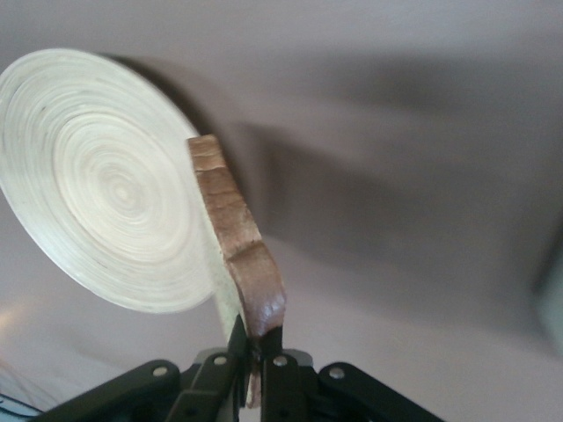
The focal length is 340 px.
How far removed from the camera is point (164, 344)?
1.705ft

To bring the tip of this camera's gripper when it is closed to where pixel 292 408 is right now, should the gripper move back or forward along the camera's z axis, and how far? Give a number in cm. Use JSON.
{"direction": "back", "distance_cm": 7.6}

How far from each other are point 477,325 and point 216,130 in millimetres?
326

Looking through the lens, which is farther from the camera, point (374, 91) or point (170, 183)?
point (170, 183)

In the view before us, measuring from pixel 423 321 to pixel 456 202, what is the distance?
0.462ft

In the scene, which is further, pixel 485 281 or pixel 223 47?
pixel 485 281

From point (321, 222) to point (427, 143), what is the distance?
122 millimetres

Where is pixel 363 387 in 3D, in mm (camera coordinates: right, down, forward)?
(24, 53, 103)

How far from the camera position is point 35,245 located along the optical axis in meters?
0.51

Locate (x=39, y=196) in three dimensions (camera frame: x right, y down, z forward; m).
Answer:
(-0.300, -0.020, 0.414)

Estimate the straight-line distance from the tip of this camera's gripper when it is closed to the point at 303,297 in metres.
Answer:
0.24

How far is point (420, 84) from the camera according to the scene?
261mm

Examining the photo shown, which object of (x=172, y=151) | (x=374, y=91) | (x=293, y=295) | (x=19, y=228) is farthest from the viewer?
(x=19, y=228)

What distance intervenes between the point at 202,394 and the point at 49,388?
86.2 cm

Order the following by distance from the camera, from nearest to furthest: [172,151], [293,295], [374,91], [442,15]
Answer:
[442,15]
[374,91]
[172,151]
[293,295]

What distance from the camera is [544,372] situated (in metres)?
0.34

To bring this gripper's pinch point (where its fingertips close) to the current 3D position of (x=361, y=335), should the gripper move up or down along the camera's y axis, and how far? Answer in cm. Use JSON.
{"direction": "down", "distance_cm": 8.3}

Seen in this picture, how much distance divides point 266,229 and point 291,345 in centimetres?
17.1

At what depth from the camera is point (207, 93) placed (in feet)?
1.04

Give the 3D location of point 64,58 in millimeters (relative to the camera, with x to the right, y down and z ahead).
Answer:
(-197, -139, 303)

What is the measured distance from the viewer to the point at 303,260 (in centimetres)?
37.0

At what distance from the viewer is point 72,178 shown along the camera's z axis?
40.0 centimetres

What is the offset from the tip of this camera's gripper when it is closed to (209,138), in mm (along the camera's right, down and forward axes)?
(-34, -105, 43)

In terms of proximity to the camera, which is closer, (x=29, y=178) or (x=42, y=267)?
(x=29, y=178)

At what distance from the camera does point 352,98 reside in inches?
11.03

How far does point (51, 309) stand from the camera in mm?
576

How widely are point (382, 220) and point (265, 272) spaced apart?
0.620ft
